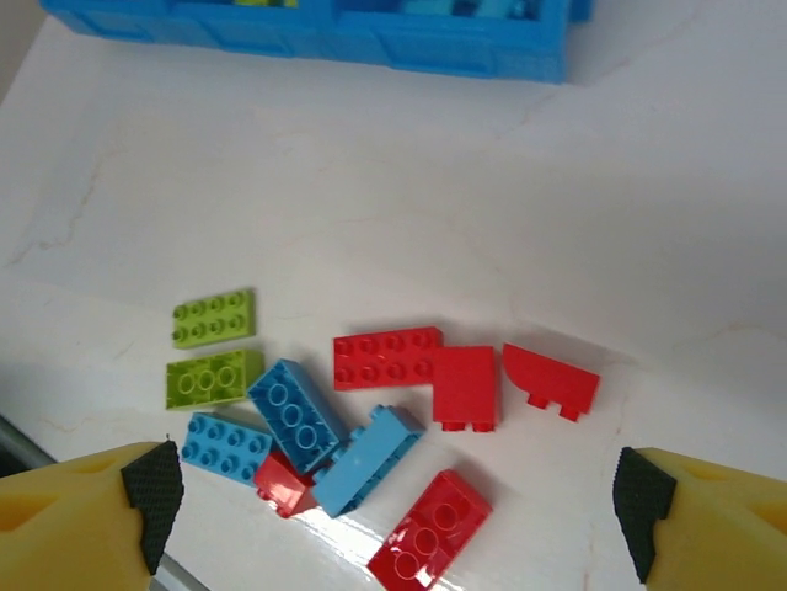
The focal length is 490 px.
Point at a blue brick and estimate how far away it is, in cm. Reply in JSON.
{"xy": [378, 446], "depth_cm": 25.3}
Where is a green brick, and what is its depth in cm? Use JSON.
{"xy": [219, 378], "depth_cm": 30.9}
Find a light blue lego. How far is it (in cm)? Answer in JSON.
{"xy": [225, 448], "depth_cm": 29.9}
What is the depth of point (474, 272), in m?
0.289
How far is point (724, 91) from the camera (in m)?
0.263
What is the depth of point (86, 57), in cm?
48.3
